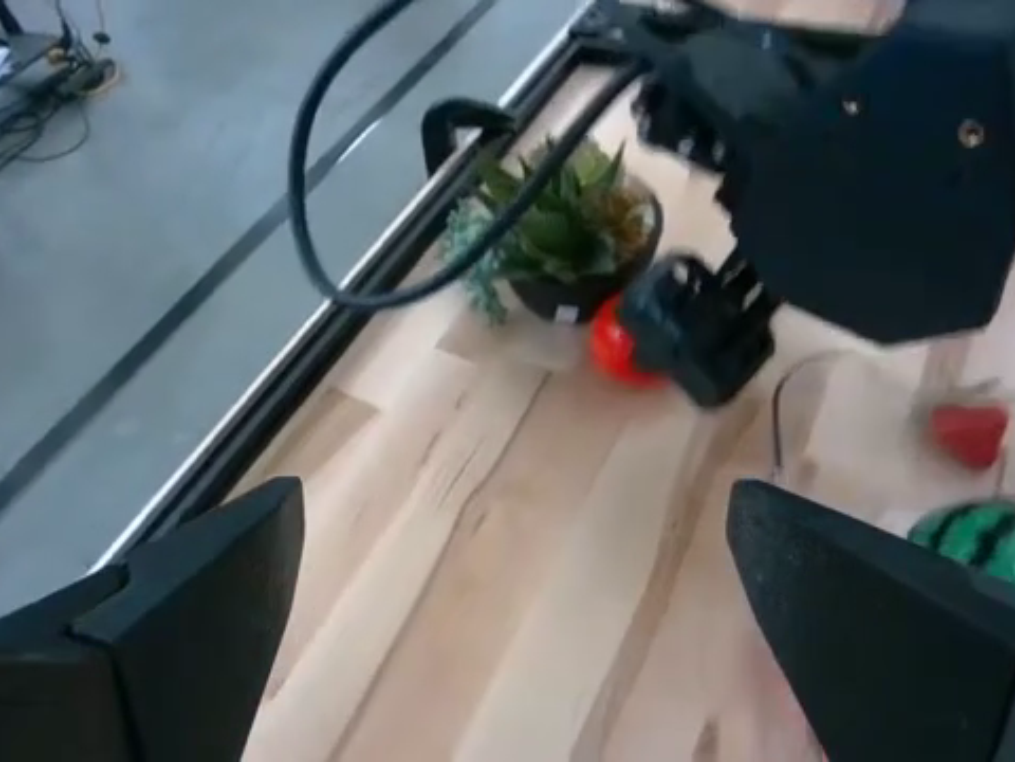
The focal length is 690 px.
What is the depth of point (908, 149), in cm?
15.0
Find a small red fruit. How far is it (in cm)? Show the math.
Position in the image: (969, 426)
Edge pixels: (968, 405), (968, 466)
Apparent size = 466 - 405 = 61 px
Real size ~ 3.1 cm
Depth = focal length * real size / apparent size = 690 * 3.1 / 61 = 35.1 cm
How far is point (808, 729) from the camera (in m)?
0.283
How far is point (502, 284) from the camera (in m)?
0.462
